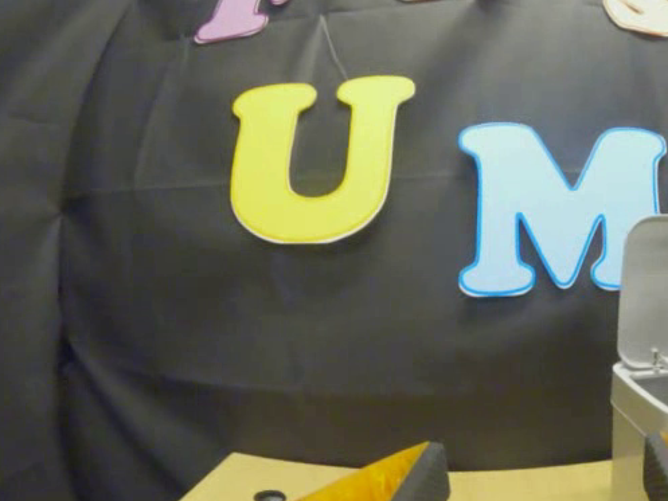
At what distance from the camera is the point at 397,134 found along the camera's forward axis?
0.753 metres

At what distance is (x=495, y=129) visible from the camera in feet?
2.272

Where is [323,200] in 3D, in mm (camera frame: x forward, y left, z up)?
(770, 22, 98)

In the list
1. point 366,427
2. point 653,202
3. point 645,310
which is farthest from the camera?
point 366,427

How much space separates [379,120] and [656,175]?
0.534m

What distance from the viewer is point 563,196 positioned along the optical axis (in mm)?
651

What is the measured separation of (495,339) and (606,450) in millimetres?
349

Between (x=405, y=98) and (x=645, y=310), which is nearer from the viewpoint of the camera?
(x=645, y=310)

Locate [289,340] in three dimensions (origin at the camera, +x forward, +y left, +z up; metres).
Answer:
(0.794, 0.092, -0.183)

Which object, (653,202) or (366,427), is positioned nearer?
(653,202)

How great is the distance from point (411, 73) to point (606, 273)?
0.562 metres

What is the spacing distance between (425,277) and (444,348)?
0.144 m

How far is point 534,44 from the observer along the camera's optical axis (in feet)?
2.251

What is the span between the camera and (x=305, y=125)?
805 mm

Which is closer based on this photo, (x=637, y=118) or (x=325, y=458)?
(x=637, y=118)

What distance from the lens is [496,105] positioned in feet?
2.312

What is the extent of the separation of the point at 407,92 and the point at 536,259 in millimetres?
420

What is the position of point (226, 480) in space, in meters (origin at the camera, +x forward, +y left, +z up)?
(0.726, 0.270, -0.480)

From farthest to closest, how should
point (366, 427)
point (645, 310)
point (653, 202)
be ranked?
point (366, 427) → point (653, 202) → point (645, 310)

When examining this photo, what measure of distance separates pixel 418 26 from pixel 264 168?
0.433m

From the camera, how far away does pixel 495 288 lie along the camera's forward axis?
68.7 centimetres

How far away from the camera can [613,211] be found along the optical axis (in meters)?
0.621

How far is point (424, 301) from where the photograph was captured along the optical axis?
72.0 centimetres
